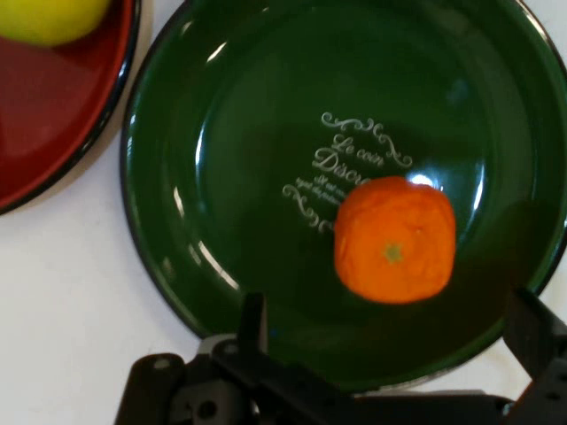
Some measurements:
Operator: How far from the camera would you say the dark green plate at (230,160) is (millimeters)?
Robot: 302 millimeters.
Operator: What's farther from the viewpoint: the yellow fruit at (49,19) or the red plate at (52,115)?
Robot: The red plate.
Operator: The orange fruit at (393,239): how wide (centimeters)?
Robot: 5.7 centimeters.
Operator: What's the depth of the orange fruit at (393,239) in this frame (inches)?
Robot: 9.7 inches.
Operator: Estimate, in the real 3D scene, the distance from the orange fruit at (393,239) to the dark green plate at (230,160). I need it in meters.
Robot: 0.107 meters.
